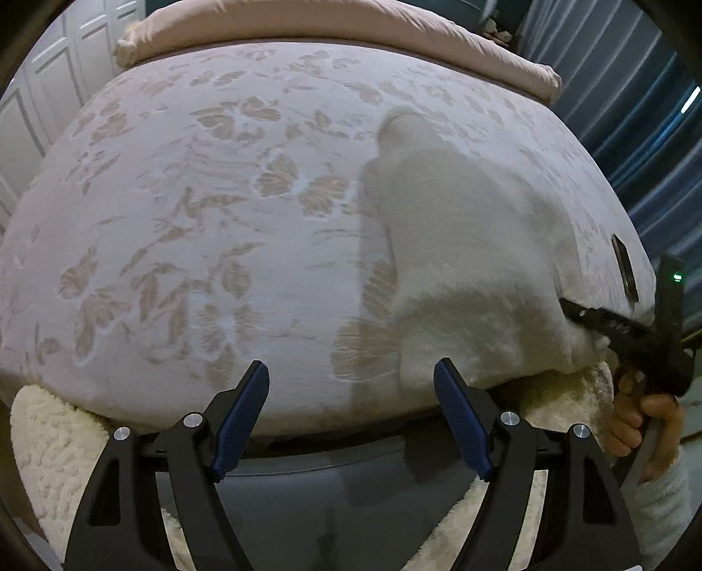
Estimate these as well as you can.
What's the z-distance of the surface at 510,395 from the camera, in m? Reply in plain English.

The camera is separated from the surface at 510,395 by 0.265 metres.

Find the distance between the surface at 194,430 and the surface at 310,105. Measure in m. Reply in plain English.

The straight-line distance between the surface at 194,430 and the surface at 310,105 is 0.437 metres.

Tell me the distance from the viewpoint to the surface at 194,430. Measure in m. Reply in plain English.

In camera coordinates, the surface at 194,430 has a depth of 0.064 metres.

